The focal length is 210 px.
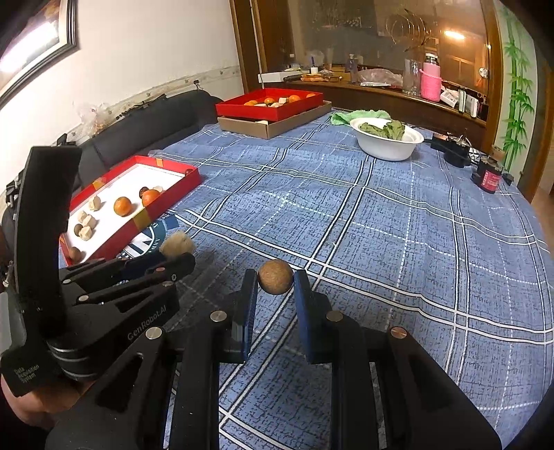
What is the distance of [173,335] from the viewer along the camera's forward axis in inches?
2.65

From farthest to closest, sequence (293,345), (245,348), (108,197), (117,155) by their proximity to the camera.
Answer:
1. (117,155)
2. (108,197)
3. (293,345)
4. (245,348)

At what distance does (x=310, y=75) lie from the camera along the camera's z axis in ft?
2.682

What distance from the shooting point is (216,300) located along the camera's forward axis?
0.177m

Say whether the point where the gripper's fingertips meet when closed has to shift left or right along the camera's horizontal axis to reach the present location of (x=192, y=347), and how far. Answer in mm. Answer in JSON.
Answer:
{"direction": "left", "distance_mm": 28}

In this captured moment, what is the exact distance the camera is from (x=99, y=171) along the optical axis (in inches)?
34.50

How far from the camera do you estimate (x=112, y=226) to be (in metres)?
0.270

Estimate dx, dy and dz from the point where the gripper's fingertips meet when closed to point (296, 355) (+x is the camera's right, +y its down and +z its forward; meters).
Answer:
(0.015, 0.058, 0.005)

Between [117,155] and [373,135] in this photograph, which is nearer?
[373,135]

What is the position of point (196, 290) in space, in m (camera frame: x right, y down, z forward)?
(-0.073, 0.061, 0.186)

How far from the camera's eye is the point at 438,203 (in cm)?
23.9

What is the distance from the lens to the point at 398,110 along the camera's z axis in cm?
60.1

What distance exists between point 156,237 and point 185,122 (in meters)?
1.175

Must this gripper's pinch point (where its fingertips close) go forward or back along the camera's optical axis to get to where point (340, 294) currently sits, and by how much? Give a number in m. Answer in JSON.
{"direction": "forward", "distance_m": 0.040}

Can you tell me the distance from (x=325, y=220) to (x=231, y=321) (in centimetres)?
18.8

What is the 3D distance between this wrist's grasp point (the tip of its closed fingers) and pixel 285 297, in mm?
52

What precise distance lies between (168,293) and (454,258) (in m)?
0.266

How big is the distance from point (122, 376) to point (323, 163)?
362 mm

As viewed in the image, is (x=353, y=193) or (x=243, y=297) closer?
(x=243, y=297)

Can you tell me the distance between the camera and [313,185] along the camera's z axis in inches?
11.52

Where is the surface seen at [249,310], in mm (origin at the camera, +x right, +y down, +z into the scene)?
(-10, 35, 83)

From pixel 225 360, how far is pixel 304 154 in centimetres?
35.8

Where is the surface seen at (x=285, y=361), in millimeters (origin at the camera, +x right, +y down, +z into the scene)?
(8, 99, 132)

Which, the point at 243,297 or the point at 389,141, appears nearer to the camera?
the point at 243,297

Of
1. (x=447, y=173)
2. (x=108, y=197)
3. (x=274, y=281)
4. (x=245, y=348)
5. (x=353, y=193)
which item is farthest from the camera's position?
(x=108, y=197)

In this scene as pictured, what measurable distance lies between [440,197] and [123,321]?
1.230 feet

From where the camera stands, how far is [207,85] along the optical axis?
128.6cm
